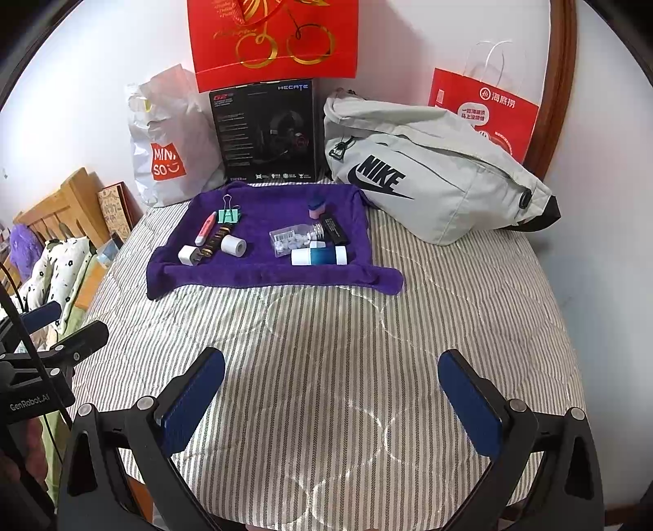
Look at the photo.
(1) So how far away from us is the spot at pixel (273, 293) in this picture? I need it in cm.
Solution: It's roughly 34.6 centimetres from the lens.
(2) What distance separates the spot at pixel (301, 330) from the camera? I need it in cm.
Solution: Its depth is about 31.2 centimetres.
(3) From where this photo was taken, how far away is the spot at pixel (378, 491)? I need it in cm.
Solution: That's 18.8 centimetres.
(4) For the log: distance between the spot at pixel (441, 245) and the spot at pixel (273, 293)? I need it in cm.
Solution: Somewhere around 28.9 centimetres.
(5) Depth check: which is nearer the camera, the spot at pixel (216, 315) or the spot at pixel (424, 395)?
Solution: The spot at pixel (424, 395) is nearer the lens.
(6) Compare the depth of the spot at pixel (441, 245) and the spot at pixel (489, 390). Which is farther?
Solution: That would be the spot at pixel (441, 245).
